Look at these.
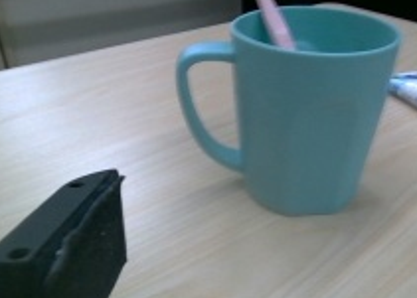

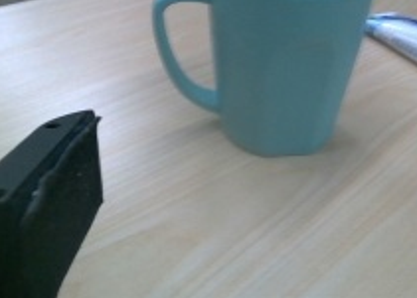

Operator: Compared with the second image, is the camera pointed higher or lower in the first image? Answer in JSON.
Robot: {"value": "higher"}
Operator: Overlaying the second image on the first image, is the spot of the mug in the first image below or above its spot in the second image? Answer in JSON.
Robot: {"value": "below"}
